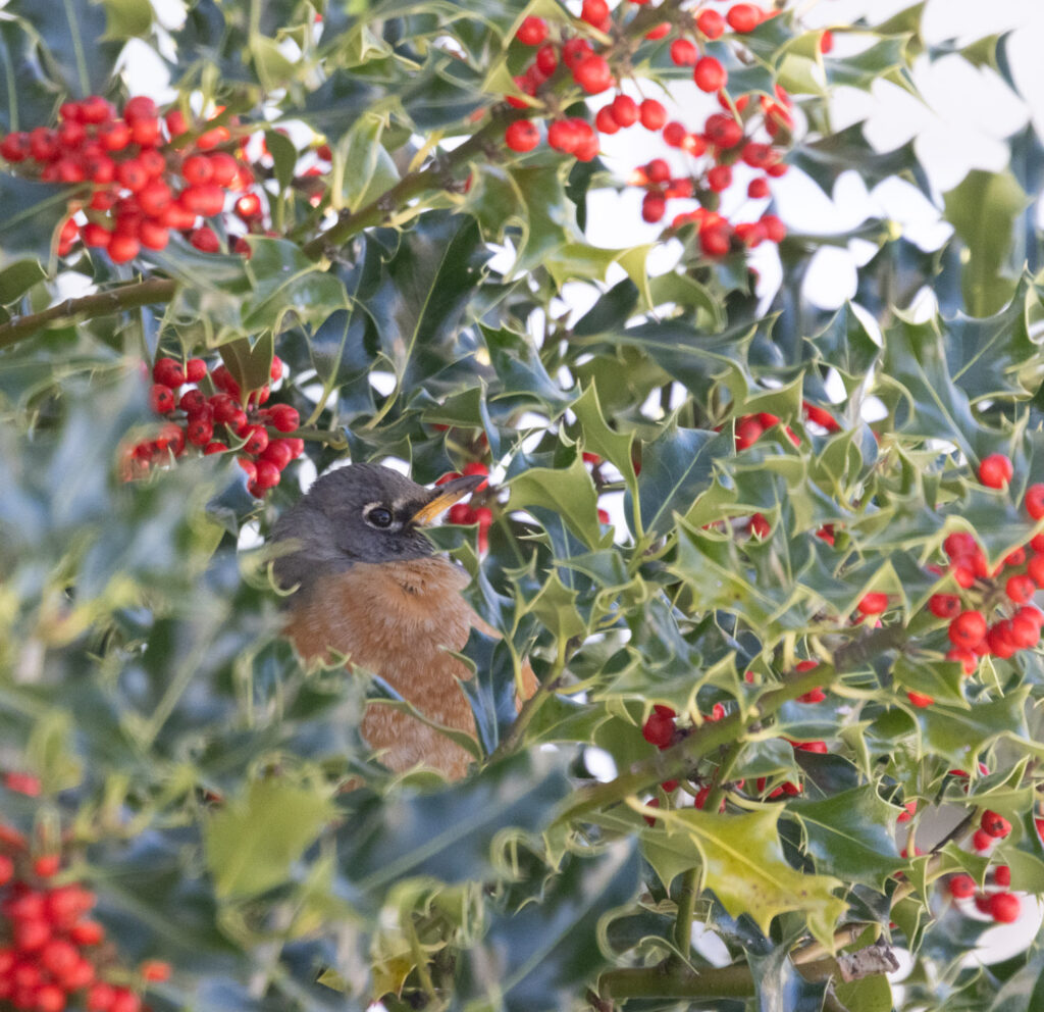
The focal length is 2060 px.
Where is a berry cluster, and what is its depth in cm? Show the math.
Pixel: (218, 421)
Endpoints: (151, 404), (304, 444)
Size in pixels = √((304 − 151)² + (444 − 404)²) = 158 px
True size ≈ 4.2 cm
Distance = focal length × true size / size in pixels = 2060 × 4.2 / 158 = 54.8 cm
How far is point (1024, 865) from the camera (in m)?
0.486
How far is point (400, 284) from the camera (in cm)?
54.1
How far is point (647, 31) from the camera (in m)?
0.477
